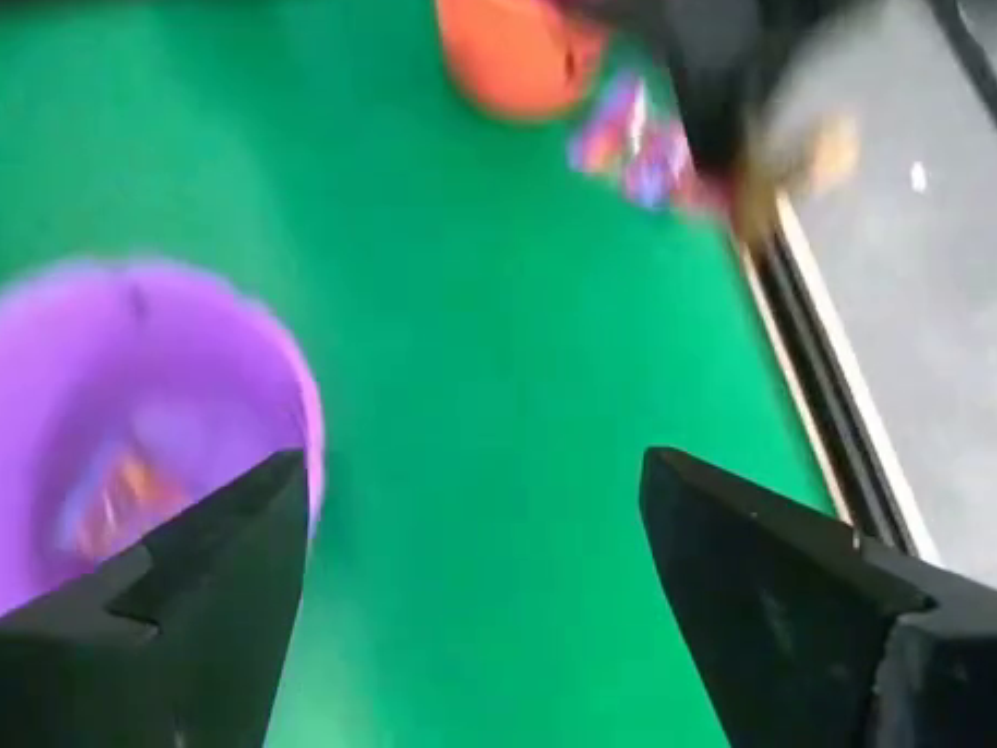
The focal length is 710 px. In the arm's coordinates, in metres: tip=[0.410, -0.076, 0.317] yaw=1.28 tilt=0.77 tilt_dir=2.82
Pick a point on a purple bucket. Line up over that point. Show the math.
Purple bucket: pixel (105, 343)
Going straight down, the gripper lands at: (421, 611)
Error right in the image ~ -0.167 m
Error up in the image ~ 0.123 m
Image right, in the arm's axes = (cos(yaw), sin(yaw)) = (cos(1.28), sin(1.28)) = (0.287, 0.958)
Image up, in the arm's axes = (-sin(yaw), cos(yaw)) = (-0.958, 0.287)
Move = error right * image right + error up * image up = -0.167 * (0.287, 0.958) + 0.123 * (-0.958, 0.287) = (-0.166, -0.125) m
New position = tip + move = (0.410, -0.076) + (-0.166, -0.125) = (0.244, -0.201) m
Distance to move = sqrt((-0.166)**2 + (-0.125)**2) = 0.208 m
Already lined up (within 0.02 m)? 0.208 >= 0.02, so no
